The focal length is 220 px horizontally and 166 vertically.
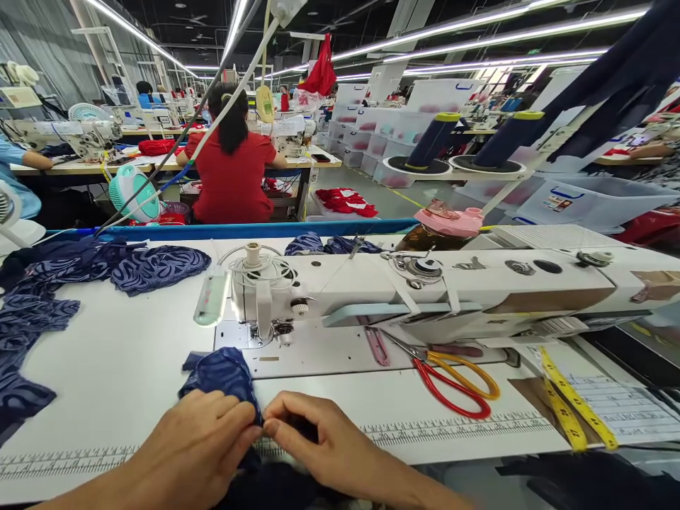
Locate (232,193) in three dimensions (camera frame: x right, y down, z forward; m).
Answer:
(-0.472, -0.376, 0.921)

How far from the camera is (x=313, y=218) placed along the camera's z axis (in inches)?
67.78

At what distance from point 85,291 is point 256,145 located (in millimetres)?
898

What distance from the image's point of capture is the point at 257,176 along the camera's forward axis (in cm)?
93.5

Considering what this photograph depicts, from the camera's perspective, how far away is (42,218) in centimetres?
108.0

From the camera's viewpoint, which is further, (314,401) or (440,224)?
(440,224)

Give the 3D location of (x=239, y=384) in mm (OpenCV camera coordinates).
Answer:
(-121, 215, 255)

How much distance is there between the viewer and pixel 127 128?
5.366 feet

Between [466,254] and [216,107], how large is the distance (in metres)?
1.041

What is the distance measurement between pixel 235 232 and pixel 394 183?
3221 mm

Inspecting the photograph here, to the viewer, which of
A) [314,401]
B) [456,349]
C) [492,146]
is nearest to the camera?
[314,401]

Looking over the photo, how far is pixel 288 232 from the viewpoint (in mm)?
727

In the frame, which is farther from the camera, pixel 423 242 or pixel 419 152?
pixel 423 242

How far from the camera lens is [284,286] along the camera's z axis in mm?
217

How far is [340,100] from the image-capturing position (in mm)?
3577

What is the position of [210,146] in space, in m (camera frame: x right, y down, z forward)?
(-0.502, -0.585, 0.778)

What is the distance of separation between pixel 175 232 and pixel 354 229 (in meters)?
0.596

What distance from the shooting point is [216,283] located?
21.2 cm

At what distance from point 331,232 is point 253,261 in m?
0.612

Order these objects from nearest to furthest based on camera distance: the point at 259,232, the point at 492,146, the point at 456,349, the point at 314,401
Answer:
the point at 314,401 → the point at 456,349 → the point at 492,146 → the point at 259,232

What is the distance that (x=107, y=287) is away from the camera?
0.331 meters

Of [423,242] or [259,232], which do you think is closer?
[423,242]

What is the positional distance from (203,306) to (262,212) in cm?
102.4
